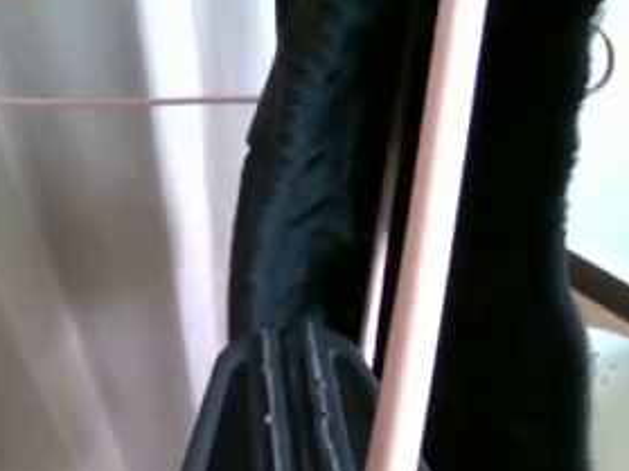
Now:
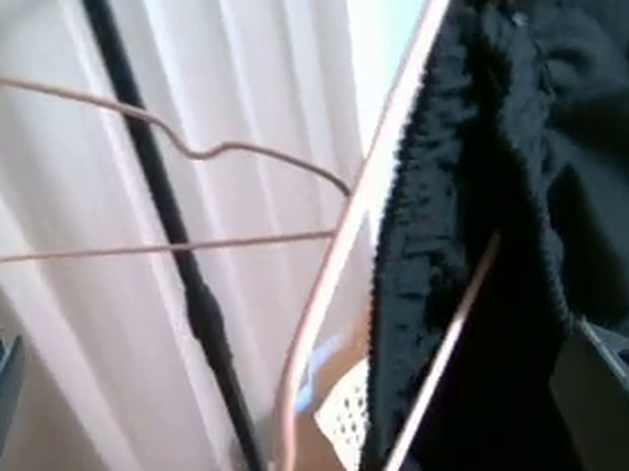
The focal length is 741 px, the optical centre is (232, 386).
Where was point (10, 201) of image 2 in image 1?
[182, 27]
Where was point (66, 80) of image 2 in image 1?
out of view
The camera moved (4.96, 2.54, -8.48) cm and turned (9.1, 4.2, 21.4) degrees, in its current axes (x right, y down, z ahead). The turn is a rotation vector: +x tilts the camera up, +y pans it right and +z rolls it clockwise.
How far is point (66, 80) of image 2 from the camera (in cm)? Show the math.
Same point in image 1: out of view, so can't triangulate
Estimated depth ≈ 88.3 cm
